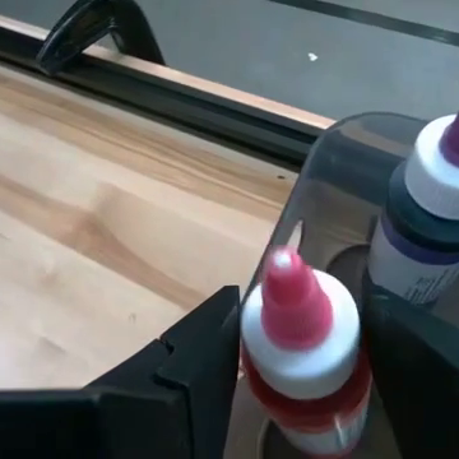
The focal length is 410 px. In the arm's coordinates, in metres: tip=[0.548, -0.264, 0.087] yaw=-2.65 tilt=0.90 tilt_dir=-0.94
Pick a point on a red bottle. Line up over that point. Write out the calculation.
Red bottle: pixel (301, 344)
Going straight down, the gripper lands at: (306, 301)
Offset right in the image ≈ 0.000 m
Offset up in the image ≈ -0.016 m
Image right, in the arm's axes = (cos(yaw), sin(yaw)) = (cos(-2.65), sin(-2.65)) = (-0.882, -0.472)
Image up, in the arm's axes = (-sin(yaw), cos(yaw)) = (0.472, -0.882)
Move = offset right · image right + offset up · image up = 0.000 · (-0.882, -0.472) + (-0.016) · (0.472, -0.882) = (-0.008, 0.014) m
Target = tip + move = (0.548, -0.264) + (-0.008, 0.014) = (0.540, -0.250) m
Length of the move = √((-0.008)² + 0.014²) = 0.016 m
Already lined up (within 0.02 m)? 0.016 < 0.02, so yes
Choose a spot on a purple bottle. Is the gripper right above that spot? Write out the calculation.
Purple bottle: pixel (445, 209)
Going straight down, the gripper lands at: (306, 301)
Offset right in the image ≈ 0.040 m
Offset up in the image ≈ 0.023 m
Image right, in the arm's axes = (cos(yaw), sin(yaw)) = (cos(-2.65), sin(-2.65)) = (-0.882, -0.472)
Image up, in the arm's axes = (-sin(yaw), cos(yaw)) = (0.472, -0.882)
Move = offset right · image right + offset up · image up = 0.040 · (-0.882, -0.472) + 0.023 · (0.472, -0.882) = (-0.024, -0.039) m
Target = tip + move = (0.548, -0.264) + (-0.024, -0.039) = (0.524, -0.303) m
Length of the move = √((-0.024)² + (-0.039)²) = 0.046 m
Lined up (within 0.02 m)? 0.046 ≥ 0.02, so no
